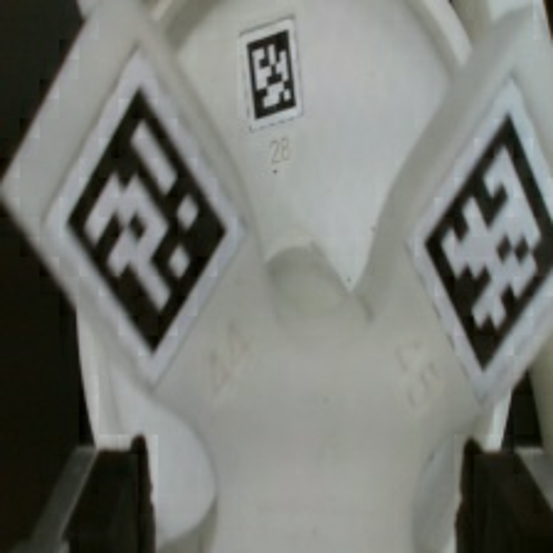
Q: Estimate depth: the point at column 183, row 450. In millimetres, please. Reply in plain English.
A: Maybe 202 mm.
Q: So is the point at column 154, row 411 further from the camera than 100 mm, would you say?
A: Yep.
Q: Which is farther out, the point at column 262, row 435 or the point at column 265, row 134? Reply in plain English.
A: The point at column 265, row 134 is the more distant one.
